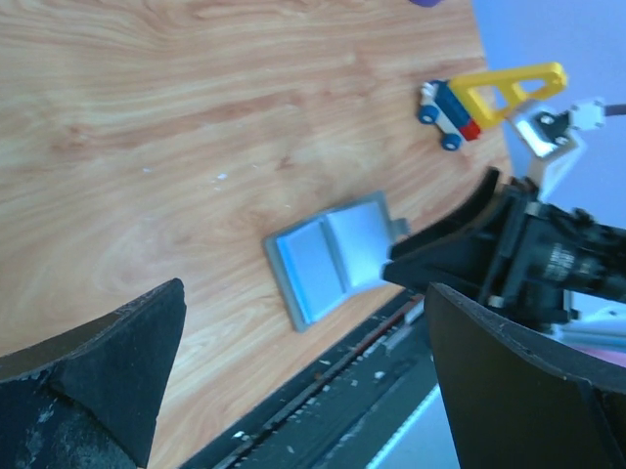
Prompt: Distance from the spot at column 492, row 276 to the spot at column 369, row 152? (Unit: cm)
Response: ~26.3 cm

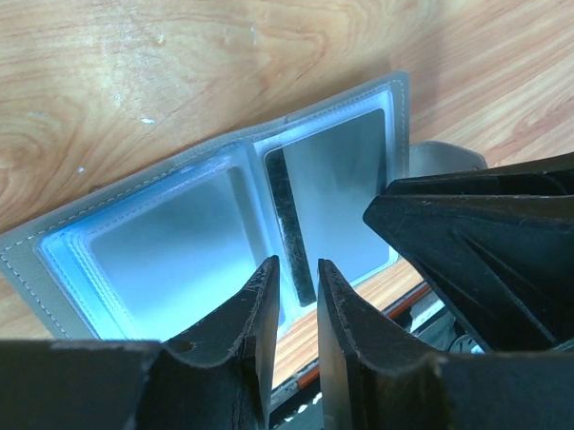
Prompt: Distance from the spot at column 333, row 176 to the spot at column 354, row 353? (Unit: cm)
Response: ~11.2 cm

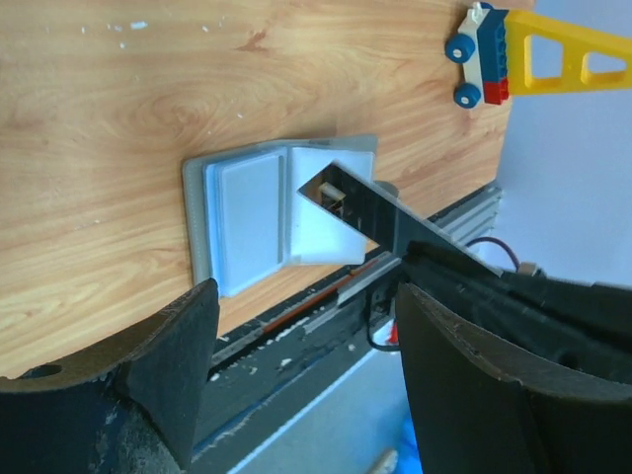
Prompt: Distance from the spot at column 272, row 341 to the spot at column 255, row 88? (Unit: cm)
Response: ~21.4 cm

